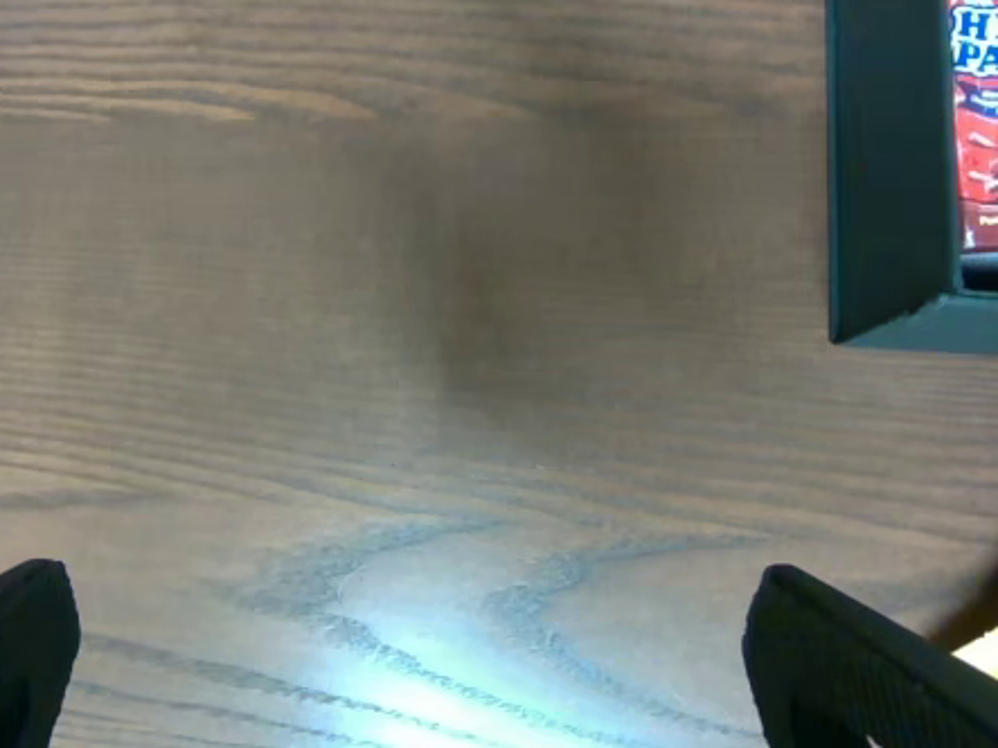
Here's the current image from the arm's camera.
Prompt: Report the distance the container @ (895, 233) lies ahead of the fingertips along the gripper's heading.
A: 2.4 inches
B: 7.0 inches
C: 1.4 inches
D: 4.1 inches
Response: B

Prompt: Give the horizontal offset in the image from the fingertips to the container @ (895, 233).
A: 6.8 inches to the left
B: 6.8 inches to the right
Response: B

